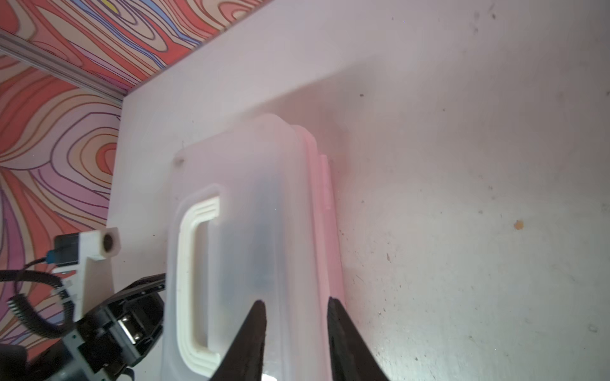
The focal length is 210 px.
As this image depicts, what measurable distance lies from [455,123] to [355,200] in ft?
0.411

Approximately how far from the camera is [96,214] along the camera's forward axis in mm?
601

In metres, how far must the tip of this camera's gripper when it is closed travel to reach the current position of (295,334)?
0.064

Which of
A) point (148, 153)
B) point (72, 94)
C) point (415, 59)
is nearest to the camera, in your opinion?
point (415, 59)

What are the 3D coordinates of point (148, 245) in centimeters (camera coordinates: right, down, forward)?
(-30.9, 11.1, 45.6)

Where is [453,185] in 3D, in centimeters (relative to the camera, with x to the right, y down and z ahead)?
(15.8, -0.4, 21.0)

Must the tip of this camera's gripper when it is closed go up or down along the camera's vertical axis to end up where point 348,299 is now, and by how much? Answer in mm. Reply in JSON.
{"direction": "down", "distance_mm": 65}

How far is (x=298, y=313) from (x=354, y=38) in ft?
1.043

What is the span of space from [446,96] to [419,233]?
0.138 metres

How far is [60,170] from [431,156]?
0.811 meters

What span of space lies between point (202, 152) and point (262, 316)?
0.167 meters

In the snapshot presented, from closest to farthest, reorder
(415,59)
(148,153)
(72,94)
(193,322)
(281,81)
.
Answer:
(193,322) → (415,59) → (281,81) → (148,153) → (72,94)

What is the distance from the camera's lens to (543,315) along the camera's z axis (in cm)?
16.9

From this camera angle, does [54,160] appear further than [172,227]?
Yes

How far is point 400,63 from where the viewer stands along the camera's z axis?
254 mm

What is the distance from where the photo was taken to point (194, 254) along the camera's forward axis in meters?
0.204

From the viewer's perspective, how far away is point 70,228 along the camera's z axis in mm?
551

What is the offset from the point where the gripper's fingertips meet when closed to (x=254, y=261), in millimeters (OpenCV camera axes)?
(-29, 1, 70)

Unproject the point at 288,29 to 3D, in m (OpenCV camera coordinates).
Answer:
(-0.008, -0.249, 0.353)

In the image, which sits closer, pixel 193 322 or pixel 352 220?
pixel 193 322

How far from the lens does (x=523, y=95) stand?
19.5 centimetres

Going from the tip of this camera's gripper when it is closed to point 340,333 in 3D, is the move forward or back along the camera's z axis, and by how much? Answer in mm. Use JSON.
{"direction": "back", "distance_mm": 23}

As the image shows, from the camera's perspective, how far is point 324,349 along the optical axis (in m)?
0.153

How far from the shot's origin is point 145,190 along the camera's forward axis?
49.4cm

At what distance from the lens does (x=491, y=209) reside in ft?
0.634

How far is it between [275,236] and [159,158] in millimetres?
451

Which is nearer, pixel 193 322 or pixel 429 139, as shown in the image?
pixel 193 322
